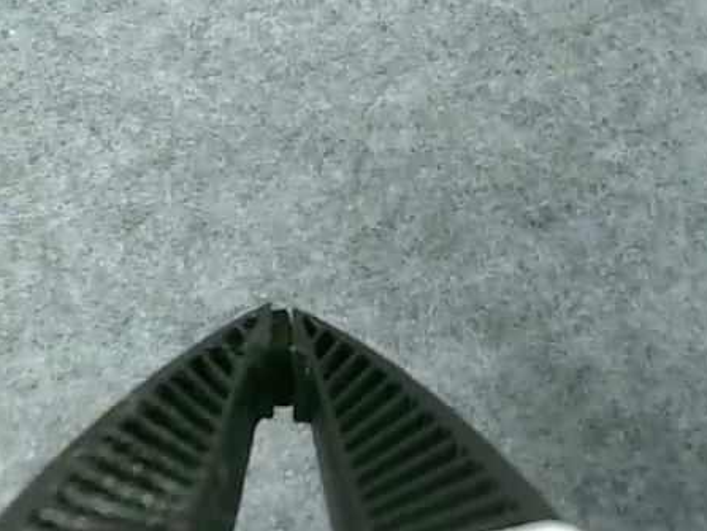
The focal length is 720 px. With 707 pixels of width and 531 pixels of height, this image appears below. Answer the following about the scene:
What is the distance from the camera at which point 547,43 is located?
0.20m

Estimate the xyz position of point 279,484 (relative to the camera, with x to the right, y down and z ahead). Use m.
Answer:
(-0.018, 0.052, 0.175)

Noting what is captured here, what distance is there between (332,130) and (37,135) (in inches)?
3.39

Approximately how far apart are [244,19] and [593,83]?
100 millimetres

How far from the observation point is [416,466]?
0.313 ft

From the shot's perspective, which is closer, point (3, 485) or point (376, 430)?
point (376, 430)

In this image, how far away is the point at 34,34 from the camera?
21.5cm

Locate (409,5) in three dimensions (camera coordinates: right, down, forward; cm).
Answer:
(1.6, -7.5, 20.4)

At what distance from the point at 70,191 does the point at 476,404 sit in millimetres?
124

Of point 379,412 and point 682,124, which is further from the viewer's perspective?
point 682,124

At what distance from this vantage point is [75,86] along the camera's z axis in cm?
20.9

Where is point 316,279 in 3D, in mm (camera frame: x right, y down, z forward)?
(-10, 4, 187)

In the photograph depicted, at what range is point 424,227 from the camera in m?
0.19

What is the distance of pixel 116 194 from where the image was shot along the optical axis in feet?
0.65

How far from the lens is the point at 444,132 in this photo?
19.4 cm

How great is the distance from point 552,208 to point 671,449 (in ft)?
0.21

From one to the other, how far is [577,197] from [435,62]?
5.4cm

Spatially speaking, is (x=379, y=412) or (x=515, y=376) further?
(x=515, y=376)

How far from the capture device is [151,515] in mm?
86

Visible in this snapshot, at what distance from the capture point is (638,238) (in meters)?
0.18

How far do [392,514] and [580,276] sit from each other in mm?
109
